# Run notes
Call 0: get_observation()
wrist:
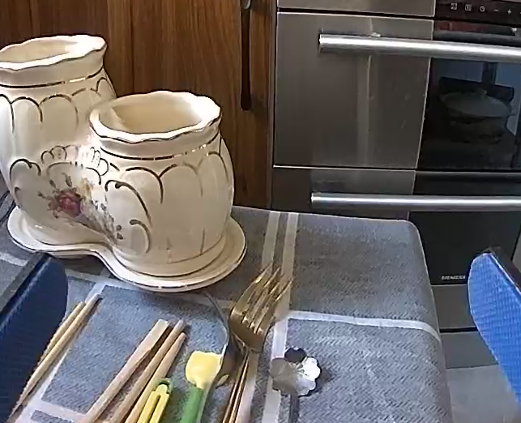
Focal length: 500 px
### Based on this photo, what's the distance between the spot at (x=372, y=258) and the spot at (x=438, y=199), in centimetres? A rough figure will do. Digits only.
33

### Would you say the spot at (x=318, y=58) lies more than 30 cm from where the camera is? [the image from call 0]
Yes

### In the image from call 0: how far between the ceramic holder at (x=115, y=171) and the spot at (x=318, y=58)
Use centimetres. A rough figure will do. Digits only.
40

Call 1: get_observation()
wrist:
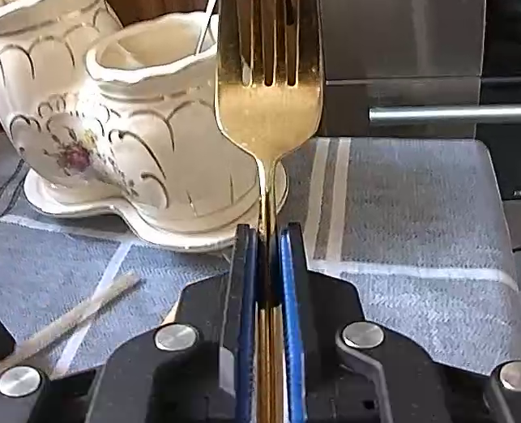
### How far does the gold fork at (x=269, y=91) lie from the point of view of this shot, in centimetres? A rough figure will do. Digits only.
13

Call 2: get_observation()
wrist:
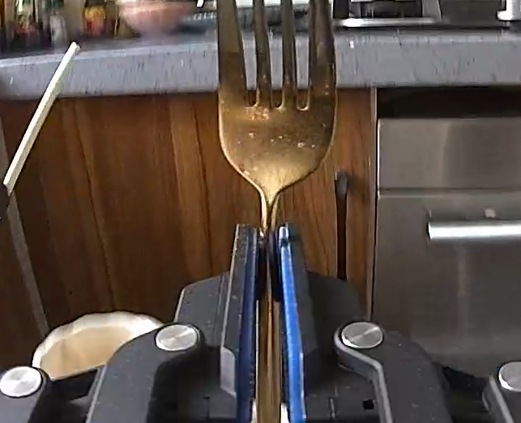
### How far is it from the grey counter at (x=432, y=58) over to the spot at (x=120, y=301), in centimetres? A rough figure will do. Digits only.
49

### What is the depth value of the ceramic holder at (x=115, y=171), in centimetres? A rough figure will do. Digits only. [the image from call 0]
28

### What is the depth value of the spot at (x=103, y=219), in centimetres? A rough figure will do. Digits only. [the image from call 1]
33

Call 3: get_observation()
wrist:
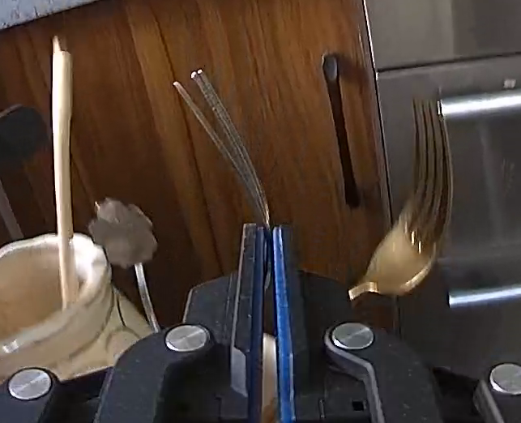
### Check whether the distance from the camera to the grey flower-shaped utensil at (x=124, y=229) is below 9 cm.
No

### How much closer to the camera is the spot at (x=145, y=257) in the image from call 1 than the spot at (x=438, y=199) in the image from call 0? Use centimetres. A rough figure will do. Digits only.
36

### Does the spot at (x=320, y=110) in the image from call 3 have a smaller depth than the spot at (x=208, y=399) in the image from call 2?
No

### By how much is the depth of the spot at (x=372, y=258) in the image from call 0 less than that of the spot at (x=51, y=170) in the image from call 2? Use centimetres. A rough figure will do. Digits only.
23

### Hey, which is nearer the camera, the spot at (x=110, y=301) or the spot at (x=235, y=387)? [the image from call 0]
spot at (x=235, y=387)

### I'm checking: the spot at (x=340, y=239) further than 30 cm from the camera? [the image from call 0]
Yes

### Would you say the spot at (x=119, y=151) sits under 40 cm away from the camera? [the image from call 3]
No

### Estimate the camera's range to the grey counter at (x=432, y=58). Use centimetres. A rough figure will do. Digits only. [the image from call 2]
42

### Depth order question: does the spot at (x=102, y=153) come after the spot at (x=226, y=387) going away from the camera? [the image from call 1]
Yes

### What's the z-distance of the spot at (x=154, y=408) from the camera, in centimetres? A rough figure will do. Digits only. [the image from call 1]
7

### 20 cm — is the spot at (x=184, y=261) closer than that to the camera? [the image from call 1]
No

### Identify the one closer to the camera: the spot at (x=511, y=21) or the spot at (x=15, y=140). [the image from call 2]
spot at (x=511, y=21)

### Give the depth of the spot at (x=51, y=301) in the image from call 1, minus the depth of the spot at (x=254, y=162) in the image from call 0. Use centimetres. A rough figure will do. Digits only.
-41

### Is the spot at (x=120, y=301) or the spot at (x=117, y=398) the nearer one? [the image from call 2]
spot at (x=117, y=398)

